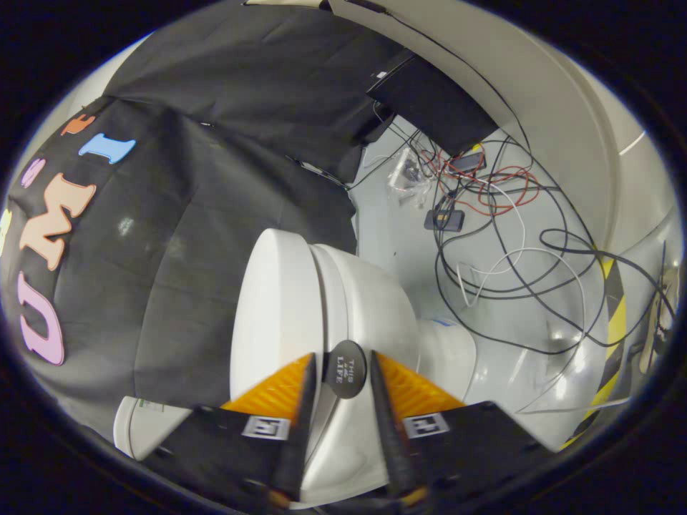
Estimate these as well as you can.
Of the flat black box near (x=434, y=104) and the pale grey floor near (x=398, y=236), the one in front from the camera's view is the flat black box.
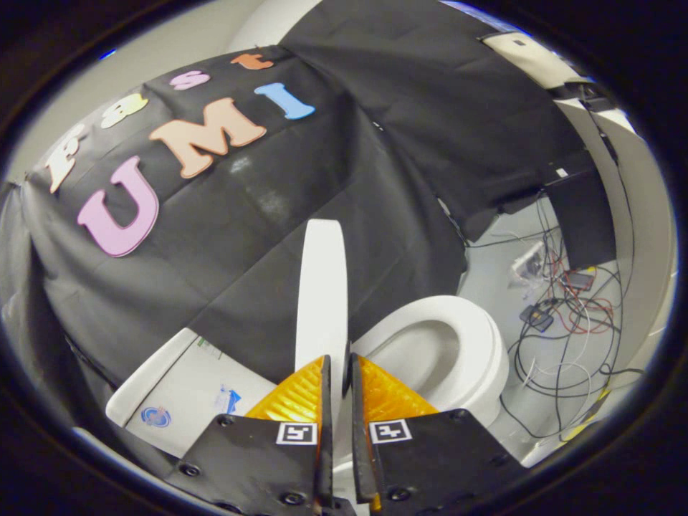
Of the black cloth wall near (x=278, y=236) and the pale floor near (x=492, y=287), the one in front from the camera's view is the black cloth wall.
